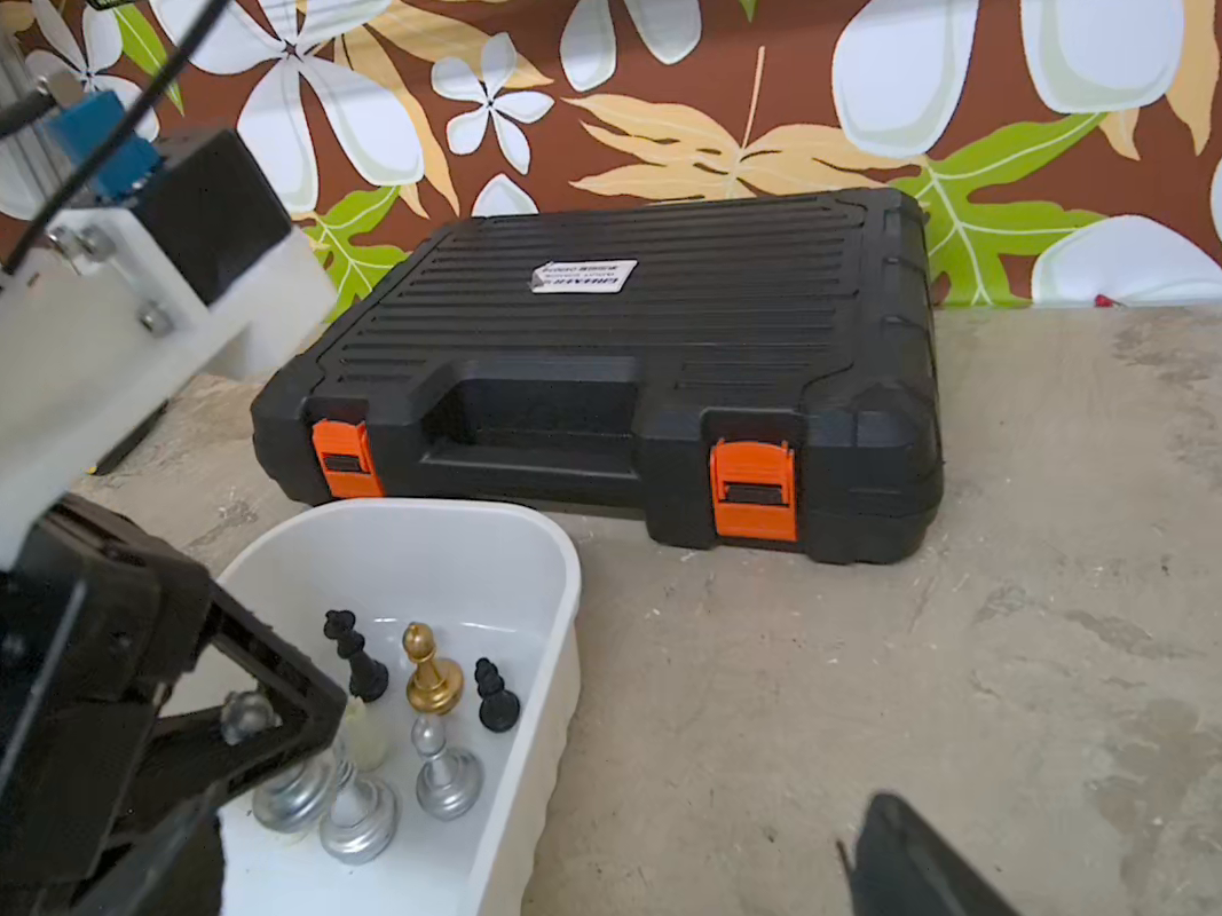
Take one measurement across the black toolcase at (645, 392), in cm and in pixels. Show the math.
Real span ≈ 35.5 cm
Edge pixels: (254, 421), (934, 371)
Apparent span = √((934 − 254)² + (421 − 371)²) = 682 px
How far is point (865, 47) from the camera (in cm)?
49.4
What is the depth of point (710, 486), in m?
0.350
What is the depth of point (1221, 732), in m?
0.265
